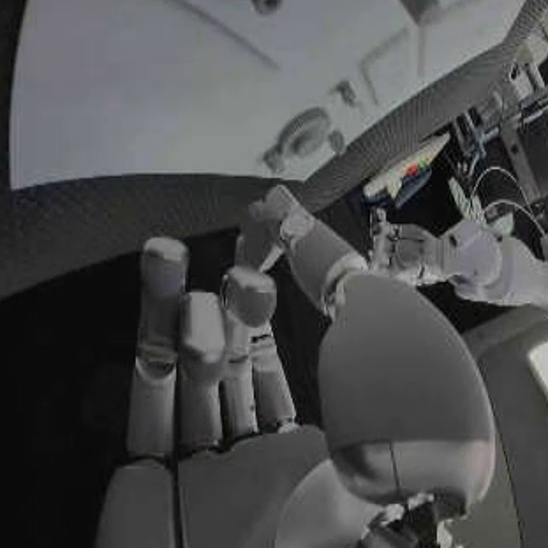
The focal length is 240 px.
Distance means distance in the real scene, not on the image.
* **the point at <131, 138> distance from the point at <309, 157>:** 10.0 in
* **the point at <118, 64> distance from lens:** 3.3 in
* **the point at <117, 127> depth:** 4.5 in
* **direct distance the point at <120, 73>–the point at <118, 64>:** 0.2 in
